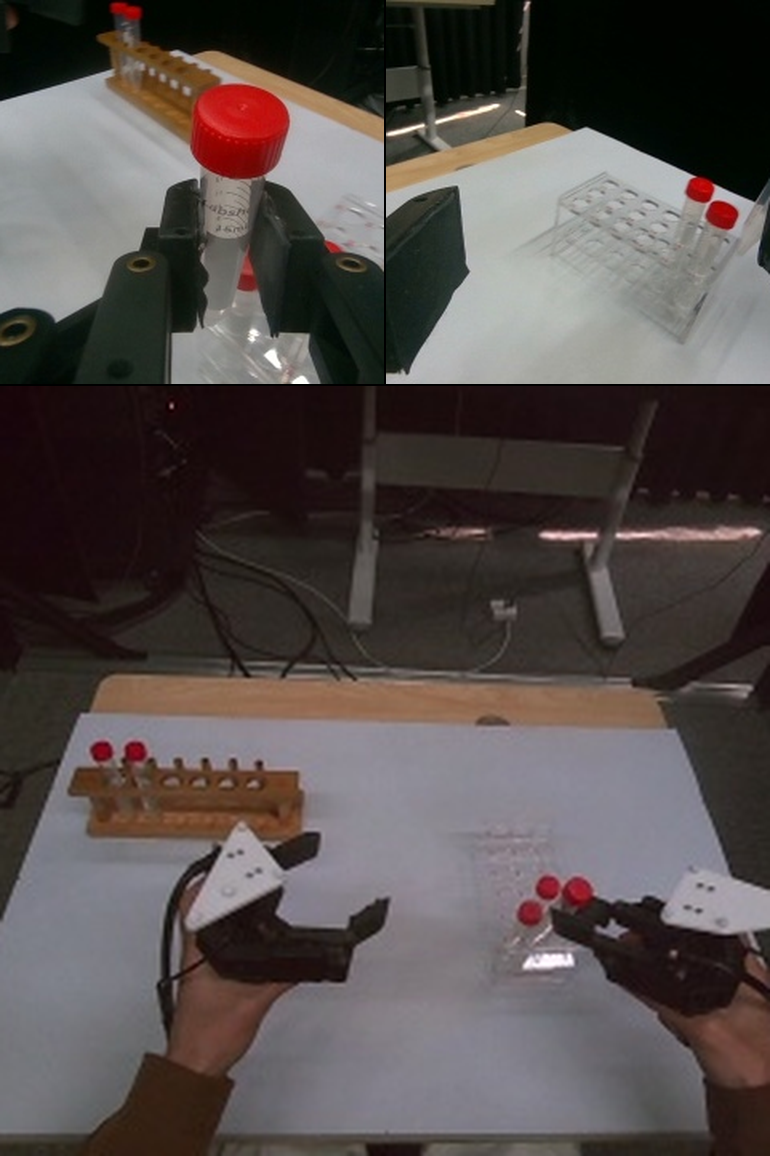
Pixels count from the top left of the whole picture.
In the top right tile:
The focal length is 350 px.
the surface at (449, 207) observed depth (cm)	8.6
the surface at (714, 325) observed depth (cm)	31.4
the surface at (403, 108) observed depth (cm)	215.4
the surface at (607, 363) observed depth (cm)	27.0
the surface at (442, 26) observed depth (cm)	205.0
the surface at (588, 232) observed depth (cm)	39.4
